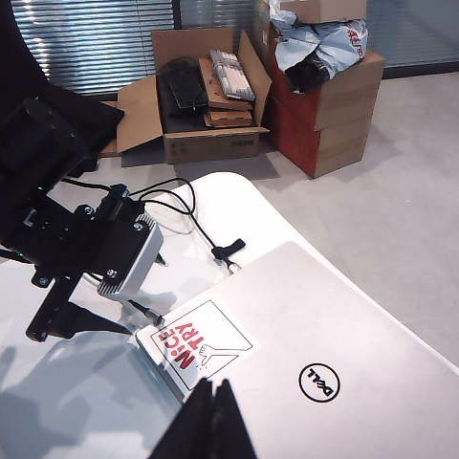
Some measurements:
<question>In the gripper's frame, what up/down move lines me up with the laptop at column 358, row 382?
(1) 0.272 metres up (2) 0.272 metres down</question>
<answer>(2)</answer>
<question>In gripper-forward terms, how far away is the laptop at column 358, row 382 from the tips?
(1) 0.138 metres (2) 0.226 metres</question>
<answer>(2)</answer>
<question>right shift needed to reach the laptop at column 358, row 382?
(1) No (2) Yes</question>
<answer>(2)</answer>
